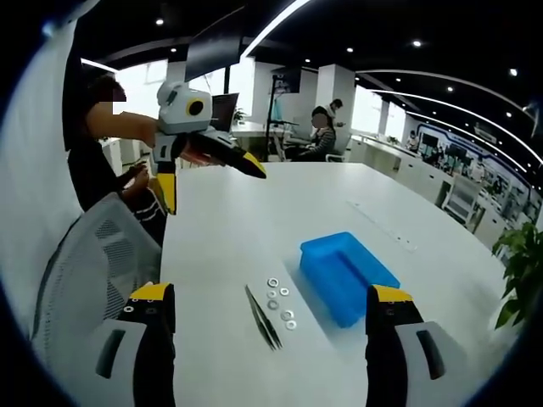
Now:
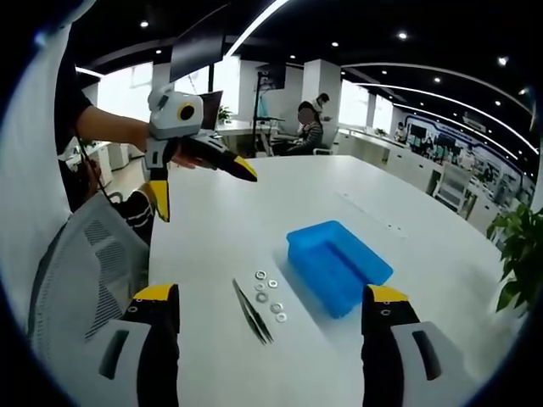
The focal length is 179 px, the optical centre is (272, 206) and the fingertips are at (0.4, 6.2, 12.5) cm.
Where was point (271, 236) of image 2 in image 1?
[283, 244]
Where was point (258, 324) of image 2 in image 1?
[268, 331]
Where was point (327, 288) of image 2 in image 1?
[336, 298]
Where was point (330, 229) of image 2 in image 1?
[342, 240]
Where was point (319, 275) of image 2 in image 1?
[330, 286]
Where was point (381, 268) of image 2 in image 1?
[388, 281]
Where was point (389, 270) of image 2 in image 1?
[396, 283]
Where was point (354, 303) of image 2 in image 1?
[361, 314]
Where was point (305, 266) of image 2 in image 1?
[316, 276]
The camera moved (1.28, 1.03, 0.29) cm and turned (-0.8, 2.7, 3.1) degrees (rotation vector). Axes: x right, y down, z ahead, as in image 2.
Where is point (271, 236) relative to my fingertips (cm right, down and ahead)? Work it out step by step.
Same point in image 1: (283, 244)
Lens distortion: small
With the camera's turn undone = (283, 244) rotated by (0.8, -2.7, -3.1) degrees = (276, 241)
Shift in x = 276 - 271 = 5 px, too small to triangulate
Estimated depth ≈ 37.9 cm
Right of the camera = (x - centre x) · depth / focal length = (271 - 272) · 37.9 / 179 = -0.2 cm
Down from the camera = (y - centre y) · depth / focal length = (236 - 206) · 37.9 / 179 = 6.4 cm
Offset = (right, down, depth) - fingertips = (-0.2, 6.4, 37.9) - (0.4, 6.2, 12.5) = (-0.6, 0.2, 25.4) cm
If I closed now, would that point be between the fingertips? no
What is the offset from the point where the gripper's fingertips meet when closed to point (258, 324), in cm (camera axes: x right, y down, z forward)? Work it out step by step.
Same point in image 1: (268, 331)
Lens distortion: too large to triangulate
Estimated depth ≈ 20.9 cm
Right of the camera ≈ -1.9 cm
Down from the camera ≈ 16.3 cm
Offset = (right, down, depth) - fingertips = (-1.9, 16.3, 20.9) - (0.4, 6.2, 12.5) = (-2.3, 10.1, 8.4) cm
If I closed now, would that point be between the fingertips? no
